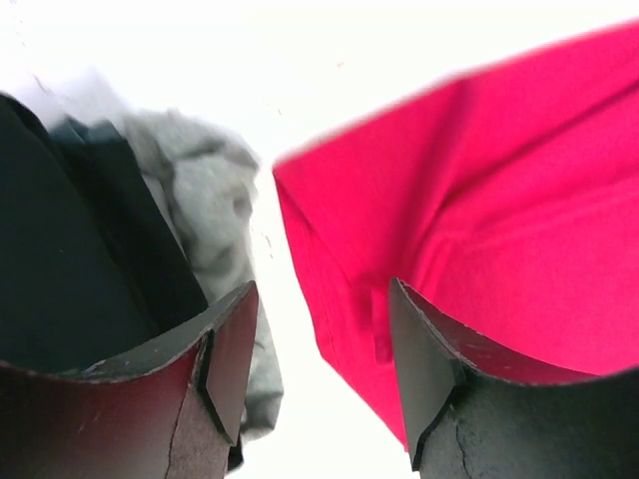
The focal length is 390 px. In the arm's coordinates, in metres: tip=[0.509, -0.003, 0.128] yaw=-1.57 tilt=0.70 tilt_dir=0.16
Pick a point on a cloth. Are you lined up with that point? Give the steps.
Cloth: at (486, 192)
Where the gripper would land, going straight down: (345, 238)
Gap right in the picture ≈ 0.086 m
Gap up in the picture ≈ 0.030 m
Picture right, in the arm's axes = (cos(yaw), sin(yaw)) = (cos(-1.57), sin(-1.57)) = (0.001, -1.000)
Picture up, in the arm's axes = (-sin(yaw), cos(yaw)) = (1.000, 0.001)
Move = gap right × picture right + gap up × picture up = 0.086 × (0.001, -1.000) + 0.030 × (1.000, 0.001) = (0.030, -0.086) m
Target = tip + move = (0.509, -0.003) + (0.030, -0.086) = (0.539, -0.089) m
Length of the move = √(0.030² + (-0.086)²) = 0.091 m
Lined up (within 0.02 m)? 0.091 ≥ 0.02, so no
